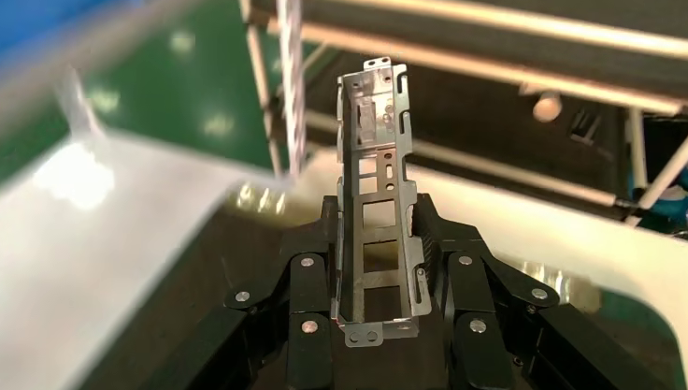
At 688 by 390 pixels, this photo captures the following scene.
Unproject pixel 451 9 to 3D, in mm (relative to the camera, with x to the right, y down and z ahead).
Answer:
(235, -402, 887)

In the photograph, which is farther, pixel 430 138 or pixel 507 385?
pixel 430 138

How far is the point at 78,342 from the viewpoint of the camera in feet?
1.595

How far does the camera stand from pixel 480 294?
0.103 meters

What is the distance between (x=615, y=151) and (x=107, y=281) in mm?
1441

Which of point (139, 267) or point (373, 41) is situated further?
point (373, 41)

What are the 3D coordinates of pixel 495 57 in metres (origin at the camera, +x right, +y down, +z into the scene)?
(0.341, -0.308, 0.911)

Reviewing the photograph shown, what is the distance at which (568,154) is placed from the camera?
4.202 feet

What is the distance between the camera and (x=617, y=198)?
3.413 feet

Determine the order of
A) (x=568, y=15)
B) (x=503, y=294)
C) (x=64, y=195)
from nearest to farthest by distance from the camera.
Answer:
(x=503, y=294)
(x=64, y=195)
(x=568, y=15)

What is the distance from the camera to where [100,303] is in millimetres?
525

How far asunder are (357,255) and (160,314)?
37.2 centimetres

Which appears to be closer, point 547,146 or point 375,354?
point 375,354

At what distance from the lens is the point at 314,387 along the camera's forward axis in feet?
0.257

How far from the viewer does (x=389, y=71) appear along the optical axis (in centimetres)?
19.9

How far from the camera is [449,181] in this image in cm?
61.6

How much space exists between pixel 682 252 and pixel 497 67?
0.544 m

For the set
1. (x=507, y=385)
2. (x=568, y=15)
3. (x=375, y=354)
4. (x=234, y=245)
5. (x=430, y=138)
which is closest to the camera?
(x=507, y=385)

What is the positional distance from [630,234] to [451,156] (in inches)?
27.98

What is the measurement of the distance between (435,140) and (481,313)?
125.1cm

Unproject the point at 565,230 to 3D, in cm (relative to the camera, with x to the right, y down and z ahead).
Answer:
(30.2, 4.9, 54.5)

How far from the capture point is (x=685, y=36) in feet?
2.712

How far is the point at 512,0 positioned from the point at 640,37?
0.307m
